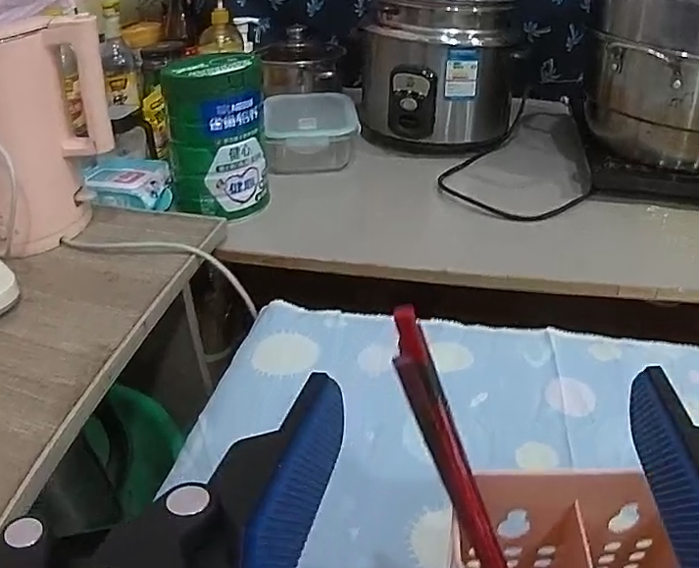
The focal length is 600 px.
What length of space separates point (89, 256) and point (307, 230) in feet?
0.855

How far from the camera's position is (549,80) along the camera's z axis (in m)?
1.089

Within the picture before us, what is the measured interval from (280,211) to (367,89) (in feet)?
0.890

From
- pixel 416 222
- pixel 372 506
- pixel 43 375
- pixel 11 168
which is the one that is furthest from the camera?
pixel 416 222

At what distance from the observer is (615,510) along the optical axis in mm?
272

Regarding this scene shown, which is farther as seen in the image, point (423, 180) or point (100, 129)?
point (423, 180)

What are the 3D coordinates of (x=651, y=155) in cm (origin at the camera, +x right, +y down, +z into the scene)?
(41.4, -17.5, 74.5)

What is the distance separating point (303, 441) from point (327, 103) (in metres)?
0.872

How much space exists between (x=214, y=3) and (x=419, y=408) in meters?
0.942

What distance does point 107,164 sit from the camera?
2.632 ft

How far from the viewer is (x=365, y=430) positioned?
47.1 centimetres

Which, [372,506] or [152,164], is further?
[152,164]

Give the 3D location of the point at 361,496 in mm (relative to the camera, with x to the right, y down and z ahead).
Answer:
(3, 152, 416)

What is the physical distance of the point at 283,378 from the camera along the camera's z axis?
1.717 ft

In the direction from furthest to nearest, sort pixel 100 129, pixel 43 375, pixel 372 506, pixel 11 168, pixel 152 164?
pixel 152 164 → pixel 100 129 → pixel 11 168 → pixel 43 375 → pixel 372 506

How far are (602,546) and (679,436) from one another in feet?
0.823

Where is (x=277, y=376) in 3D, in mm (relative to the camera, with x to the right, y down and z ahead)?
(-65, 81, 527)

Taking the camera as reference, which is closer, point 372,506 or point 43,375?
point 372,506

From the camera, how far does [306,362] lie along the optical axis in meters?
0.540

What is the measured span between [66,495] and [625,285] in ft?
2.185

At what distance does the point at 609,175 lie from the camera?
0.759 metres

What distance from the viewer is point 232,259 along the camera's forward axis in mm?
688

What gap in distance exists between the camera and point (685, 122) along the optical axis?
0.689 meters
